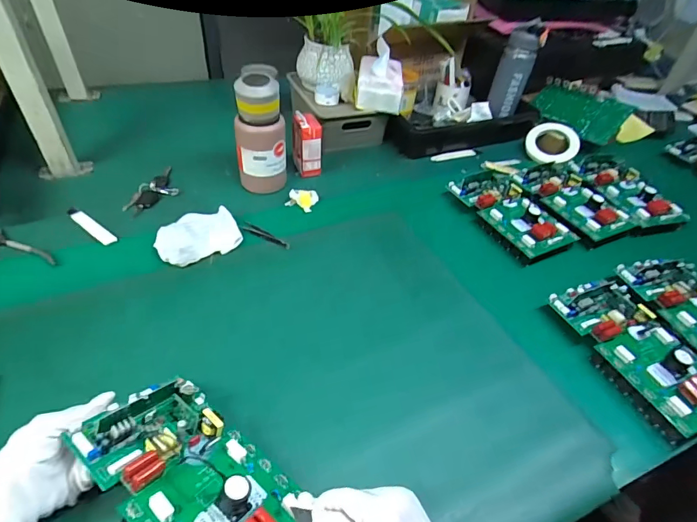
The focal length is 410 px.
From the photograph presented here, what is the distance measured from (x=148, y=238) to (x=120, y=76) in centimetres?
74.9

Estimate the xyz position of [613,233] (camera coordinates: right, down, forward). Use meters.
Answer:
(0.461, -0.047, 0.719)

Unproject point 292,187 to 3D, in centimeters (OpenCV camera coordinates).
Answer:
(-11.0, -14.4, 81.6)

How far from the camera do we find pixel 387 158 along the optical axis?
2.994 ft

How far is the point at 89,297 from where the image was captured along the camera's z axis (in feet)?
1.881

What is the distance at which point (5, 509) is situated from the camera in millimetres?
337

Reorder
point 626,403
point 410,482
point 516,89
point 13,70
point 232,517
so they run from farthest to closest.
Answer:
point 516,89 > point 13,70 > point 626,403 > point 410,482 > point 232,517

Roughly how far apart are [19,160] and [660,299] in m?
1.155

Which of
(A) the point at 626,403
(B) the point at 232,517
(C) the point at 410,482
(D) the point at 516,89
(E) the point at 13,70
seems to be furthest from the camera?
(D) the point at 516,89

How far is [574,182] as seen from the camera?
0.815m

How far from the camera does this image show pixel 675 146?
39.49 inches

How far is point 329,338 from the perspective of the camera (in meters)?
0.560

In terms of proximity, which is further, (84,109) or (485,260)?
(84,109)

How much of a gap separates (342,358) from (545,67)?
103.6cm

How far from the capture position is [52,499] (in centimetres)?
37.4

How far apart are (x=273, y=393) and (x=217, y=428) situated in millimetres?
118

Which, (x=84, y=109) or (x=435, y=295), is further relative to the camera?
(x=84, y=109)

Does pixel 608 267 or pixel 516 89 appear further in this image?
pixel 516 89

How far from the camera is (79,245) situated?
0.655 m

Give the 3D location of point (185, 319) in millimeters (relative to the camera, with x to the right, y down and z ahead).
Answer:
(-221, 79, 562)

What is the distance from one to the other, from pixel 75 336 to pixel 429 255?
515 millimetres

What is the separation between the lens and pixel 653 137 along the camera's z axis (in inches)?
41.94

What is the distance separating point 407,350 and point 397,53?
0.840 metres
